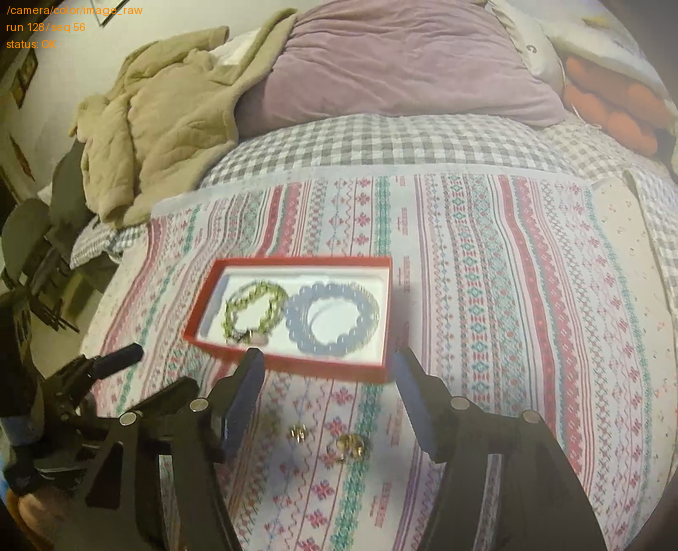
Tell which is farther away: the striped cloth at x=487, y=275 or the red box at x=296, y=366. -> the striped cloth
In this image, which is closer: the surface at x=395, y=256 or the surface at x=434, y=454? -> the surface at x=434, y=454
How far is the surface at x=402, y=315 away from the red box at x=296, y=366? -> ~11.0 cm
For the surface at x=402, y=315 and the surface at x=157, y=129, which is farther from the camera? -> the surface at x=157, y=129
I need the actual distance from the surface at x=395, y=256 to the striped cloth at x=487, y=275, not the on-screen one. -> ~10.3 cm
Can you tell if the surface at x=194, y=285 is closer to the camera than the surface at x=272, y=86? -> yep
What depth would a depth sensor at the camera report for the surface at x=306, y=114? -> ~49.5 cm
